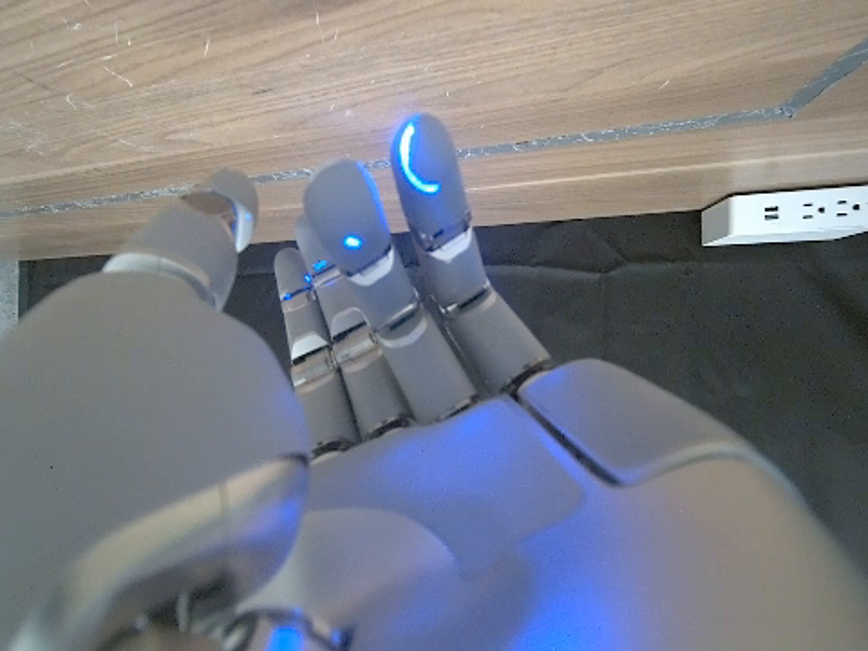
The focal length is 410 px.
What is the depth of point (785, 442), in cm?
51.4
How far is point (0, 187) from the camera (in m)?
0.444
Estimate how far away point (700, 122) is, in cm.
31.1
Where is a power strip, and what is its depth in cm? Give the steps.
Position in the image: (789, 210)
Opposite edges: (791, 192), (794, 241)
Size in pixels = √((794 - 791)² + (241 - 192)²) = 49 px
Actual size ≈ 5.4 cm
Depth = focal length · actual size / size in pixels = 410 · 5.4 / 49 = 45.2 cm
